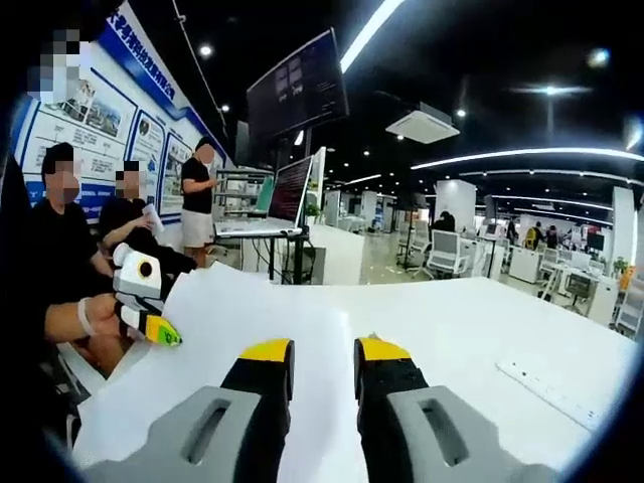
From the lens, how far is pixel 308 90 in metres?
0.58

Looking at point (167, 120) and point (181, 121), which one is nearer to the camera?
point (167, 120)

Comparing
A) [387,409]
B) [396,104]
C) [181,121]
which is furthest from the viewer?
[396,104]

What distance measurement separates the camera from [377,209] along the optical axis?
4.97m

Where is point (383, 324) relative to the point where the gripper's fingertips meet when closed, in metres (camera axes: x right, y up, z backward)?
(0.113, -0.108, -0.271)

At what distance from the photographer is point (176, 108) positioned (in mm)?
1828

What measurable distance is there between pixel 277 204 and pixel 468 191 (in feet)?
19.15

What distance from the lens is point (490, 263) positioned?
104.27 inches

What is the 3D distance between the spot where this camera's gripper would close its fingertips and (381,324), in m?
0.31

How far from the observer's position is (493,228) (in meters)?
2.48

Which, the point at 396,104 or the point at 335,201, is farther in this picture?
the point at 335,201

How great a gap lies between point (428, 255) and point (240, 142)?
9.957ft

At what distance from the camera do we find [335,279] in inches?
84.01

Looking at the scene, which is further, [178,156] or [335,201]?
[335,201]

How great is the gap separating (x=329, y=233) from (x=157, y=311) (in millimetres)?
1994

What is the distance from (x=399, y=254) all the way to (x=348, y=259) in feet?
10.17

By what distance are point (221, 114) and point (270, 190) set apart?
324.4 cm

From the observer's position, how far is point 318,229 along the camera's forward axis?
2.61m

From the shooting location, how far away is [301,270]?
870 millimetres

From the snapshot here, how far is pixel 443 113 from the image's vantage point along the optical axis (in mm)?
2371

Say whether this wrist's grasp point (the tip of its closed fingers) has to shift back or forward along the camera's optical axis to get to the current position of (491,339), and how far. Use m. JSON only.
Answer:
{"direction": "forward", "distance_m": 0.175}

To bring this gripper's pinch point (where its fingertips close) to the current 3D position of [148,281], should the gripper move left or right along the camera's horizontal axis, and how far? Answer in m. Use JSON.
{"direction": "left", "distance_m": 0.267}

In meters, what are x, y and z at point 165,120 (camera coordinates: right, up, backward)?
(-1.874, 1.481, -1.661)

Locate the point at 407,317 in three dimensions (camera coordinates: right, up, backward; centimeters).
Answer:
(18.9, -16.5, -43.2)

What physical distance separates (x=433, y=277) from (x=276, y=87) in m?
3.46

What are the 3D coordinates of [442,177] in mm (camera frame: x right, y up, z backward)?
(3258, 1833, -4929)

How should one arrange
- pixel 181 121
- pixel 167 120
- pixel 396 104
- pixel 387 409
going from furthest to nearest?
pixel 396 104 > pixel 181 121 > pixel 167 120 > pixel 387 409
